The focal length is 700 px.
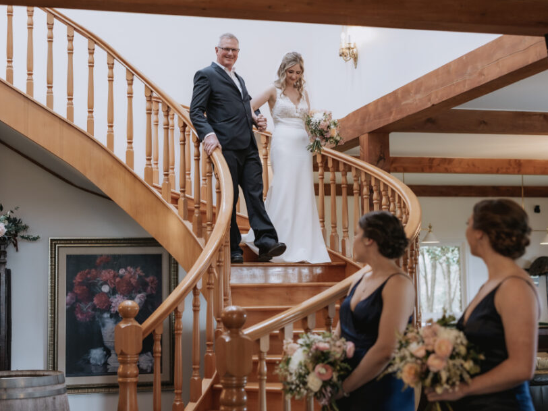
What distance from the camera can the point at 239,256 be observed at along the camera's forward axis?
4991 mm

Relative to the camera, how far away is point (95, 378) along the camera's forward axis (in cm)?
627

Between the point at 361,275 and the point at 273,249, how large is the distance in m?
2.21

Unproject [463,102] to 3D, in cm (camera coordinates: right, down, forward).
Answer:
(152, -82, 563)

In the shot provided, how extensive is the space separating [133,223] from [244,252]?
61.8 inches

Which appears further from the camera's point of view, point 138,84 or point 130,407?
point 138,84

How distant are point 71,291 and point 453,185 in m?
7.75

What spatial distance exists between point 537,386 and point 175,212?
3.36 m

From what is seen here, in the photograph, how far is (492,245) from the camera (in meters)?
2.07

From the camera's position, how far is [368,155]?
6783mm

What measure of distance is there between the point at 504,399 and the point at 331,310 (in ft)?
4.49

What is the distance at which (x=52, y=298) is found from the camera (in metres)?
6.28

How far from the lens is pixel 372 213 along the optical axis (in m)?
2.50

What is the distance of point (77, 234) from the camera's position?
6423 mm

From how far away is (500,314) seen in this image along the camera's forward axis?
2.03m

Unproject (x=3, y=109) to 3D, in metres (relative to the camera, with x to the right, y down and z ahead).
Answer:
(-2.08, -0.73, 5.33)

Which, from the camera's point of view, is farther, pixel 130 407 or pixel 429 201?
pixel 429 201

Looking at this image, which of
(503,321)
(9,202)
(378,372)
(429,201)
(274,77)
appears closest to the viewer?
(503,321)

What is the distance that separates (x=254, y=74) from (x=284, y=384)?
218 inches

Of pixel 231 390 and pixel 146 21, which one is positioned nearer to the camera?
pixel 231 390

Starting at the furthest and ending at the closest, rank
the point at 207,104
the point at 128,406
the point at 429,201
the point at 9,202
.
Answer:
1. the point at 429,201
2. the point at 9,202
3. the point at 207,104
4. the point at 128,406

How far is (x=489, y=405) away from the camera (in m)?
2.09

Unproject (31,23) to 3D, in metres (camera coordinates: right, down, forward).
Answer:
(-1.89, -1.42, 5.41)
